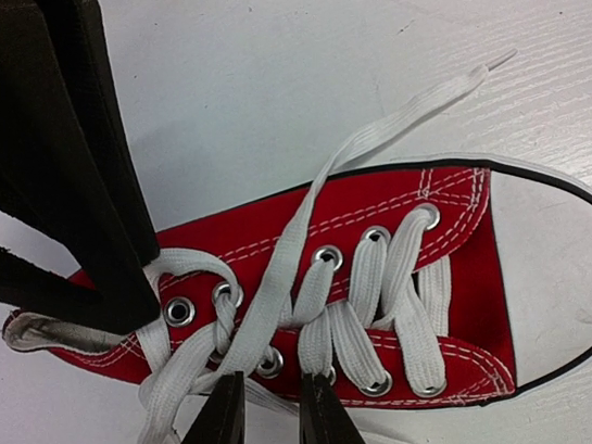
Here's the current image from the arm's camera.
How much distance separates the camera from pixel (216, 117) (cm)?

approximately 18.8 cm

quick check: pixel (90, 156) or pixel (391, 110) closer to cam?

pixel (90, 156)

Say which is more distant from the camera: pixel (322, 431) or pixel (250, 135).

pixel (250, 135)

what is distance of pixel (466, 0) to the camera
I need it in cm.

approximately 14.4 cm

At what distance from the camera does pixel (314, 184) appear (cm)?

approximately 12.7 cm

